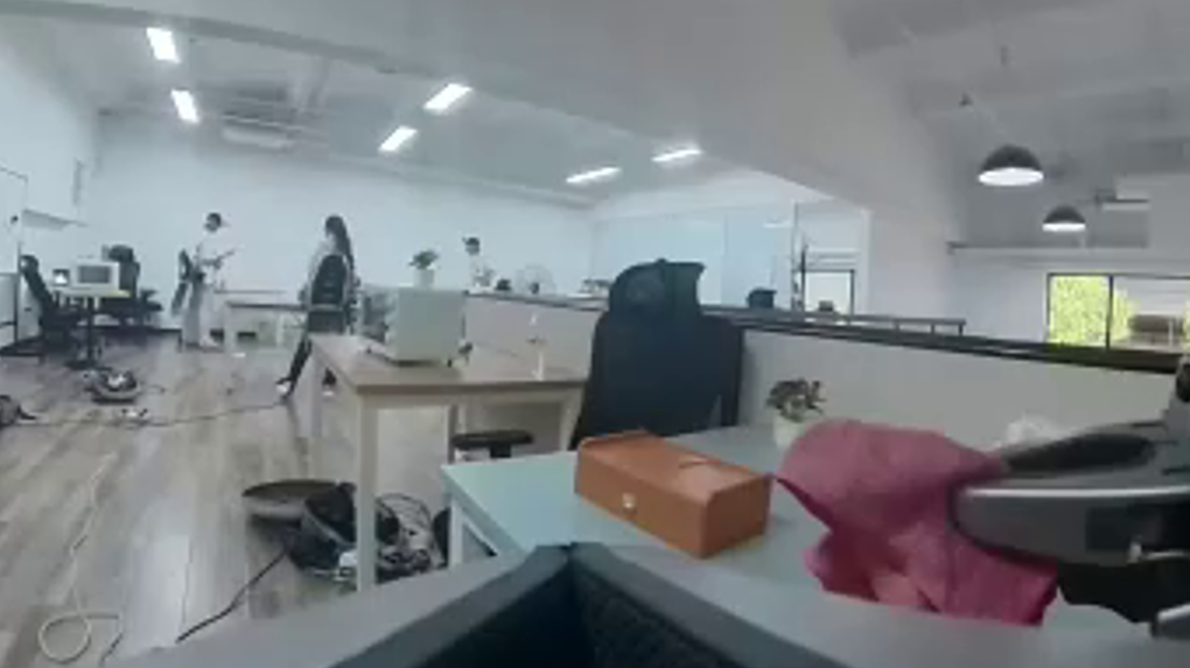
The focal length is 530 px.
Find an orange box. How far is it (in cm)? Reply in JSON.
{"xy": [670, 487], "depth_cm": 61.7}
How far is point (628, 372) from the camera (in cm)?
147.0
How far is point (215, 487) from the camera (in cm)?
211.3
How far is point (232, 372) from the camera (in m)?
4.38
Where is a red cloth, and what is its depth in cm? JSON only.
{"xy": [929, 508], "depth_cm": 19.4}
